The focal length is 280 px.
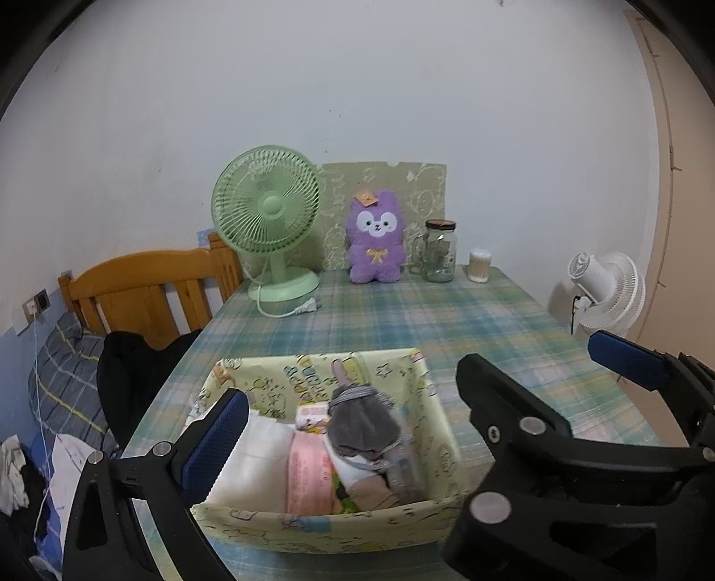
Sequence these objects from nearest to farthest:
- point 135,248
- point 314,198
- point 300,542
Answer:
point 300,542 → point 314,198 → point 135,248

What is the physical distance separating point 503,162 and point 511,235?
0.218 m

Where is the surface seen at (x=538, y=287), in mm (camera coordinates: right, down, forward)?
(591, -85, 774)

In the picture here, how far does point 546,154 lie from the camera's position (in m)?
0.571

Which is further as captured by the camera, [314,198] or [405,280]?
[405,280]

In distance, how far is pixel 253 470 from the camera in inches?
6.90

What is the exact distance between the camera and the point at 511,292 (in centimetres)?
56.9

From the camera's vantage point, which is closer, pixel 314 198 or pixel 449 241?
pixel 314 198

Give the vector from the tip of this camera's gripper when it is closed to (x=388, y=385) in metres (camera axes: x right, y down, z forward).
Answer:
(0.027, 0.035, 0.127)

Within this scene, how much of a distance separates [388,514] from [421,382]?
0.118 metres

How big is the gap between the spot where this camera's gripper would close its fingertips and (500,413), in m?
0.075

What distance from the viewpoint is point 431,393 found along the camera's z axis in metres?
0.198

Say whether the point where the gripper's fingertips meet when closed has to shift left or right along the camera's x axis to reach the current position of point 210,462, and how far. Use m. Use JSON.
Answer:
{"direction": "left", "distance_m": 0.050}

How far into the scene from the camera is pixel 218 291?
2.404 feet

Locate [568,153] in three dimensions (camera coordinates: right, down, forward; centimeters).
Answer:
(64.5, -49.6, 55.9)

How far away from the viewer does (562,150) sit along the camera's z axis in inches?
21.95

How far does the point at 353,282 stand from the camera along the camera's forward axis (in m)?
0.642

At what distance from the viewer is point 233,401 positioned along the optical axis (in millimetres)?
98

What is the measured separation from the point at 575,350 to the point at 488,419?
449 millimetres

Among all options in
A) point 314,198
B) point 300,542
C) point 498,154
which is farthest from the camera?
point 498,154

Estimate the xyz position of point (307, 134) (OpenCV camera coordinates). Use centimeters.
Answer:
(-12.9, -43.5, 56.0)

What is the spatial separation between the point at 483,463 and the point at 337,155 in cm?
67.3

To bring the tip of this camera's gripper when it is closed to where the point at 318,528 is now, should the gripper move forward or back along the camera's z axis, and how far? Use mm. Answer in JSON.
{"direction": "back", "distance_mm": 19}

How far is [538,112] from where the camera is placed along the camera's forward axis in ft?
1.668

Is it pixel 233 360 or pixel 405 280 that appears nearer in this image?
pixel 233 360

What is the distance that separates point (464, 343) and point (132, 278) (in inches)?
37.94
